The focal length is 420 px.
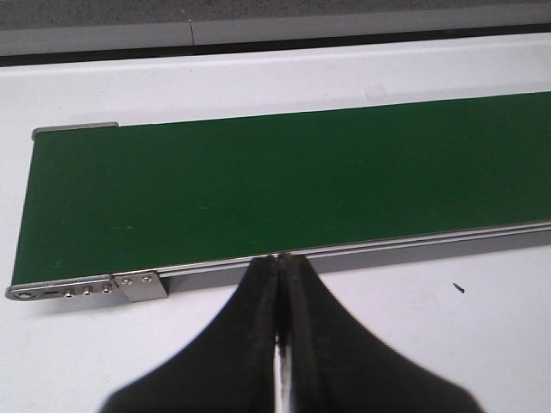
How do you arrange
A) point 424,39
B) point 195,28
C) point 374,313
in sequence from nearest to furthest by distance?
point 374,313, point 195,28, point 424,39

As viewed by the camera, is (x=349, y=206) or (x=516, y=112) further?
(x=516, y=112)

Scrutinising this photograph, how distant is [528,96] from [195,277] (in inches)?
15.80

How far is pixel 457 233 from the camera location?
1.228 ft

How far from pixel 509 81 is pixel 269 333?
61.0 cm

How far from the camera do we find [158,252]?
1.144 ft

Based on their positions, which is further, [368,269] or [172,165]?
[368,269]

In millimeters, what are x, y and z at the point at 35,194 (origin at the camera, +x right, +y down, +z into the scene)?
(-209, 6, 370)

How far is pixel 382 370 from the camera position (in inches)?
2.59

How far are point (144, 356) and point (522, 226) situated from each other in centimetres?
35.5

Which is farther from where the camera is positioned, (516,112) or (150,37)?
(150,37)

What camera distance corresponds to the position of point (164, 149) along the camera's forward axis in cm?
40.1

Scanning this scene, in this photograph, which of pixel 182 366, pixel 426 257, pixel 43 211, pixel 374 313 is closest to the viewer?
pixel 182 366

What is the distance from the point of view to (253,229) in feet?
1.195

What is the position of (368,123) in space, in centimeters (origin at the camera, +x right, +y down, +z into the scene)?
(9.4, -6.5, 43.1)

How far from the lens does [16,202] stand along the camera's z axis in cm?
43.8

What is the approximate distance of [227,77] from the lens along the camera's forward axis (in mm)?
546

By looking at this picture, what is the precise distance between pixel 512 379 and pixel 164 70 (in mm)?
507

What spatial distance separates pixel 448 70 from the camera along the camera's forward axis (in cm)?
57.8

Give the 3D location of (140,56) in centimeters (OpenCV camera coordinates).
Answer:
(-17.7, -17.1, 55.4)

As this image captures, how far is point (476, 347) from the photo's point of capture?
0.393m

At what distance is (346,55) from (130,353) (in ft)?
1.465
